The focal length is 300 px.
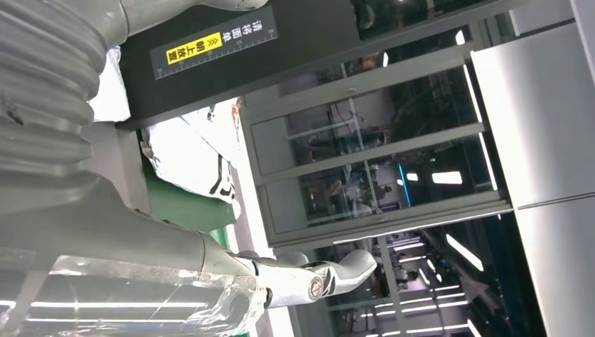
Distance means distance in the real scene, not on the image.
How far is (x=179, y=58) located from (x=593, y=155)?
2.62 meters

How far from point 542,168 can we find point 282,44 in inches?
93.70

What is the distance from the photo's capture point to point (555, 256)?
2.06 metres

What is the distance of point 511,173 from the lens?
2118 millimetres

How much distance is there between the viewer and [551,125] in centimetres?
203.7

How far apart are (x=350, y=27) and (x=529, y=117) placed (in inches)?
90.23

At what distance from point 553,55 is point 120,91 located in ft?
8.62

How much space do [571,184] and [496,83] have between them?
84.2cm

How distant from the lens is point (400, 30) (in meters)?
0.38

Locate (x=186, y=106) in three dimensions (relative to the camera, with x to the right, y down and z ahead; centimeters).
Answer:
(-16.7, -10.1, 45.9)

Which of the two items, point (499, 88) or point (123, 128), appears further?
point (499, 88)

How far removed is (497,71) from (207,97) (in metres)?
2.37

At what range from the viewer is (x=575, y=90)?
78.49 inches

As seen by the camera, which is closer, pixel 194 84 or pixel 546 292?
pixel 194 84

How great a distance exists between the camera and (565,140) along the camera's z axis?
6.622 feet

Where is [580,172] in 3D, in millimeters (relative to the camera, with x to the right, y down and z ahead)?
(1897, -4, 2001)

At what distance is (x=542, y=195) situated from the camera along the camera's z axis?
206.9 centimetres

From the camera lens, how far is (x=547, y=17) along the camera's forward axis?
2021mm

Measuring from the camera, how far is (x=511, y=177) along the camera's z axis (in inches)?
83.51

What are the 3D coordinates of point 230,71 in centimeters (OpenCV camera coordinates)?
(-9.6, -14.7, 43.7)

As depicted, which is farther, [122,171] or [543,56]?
[543,56]
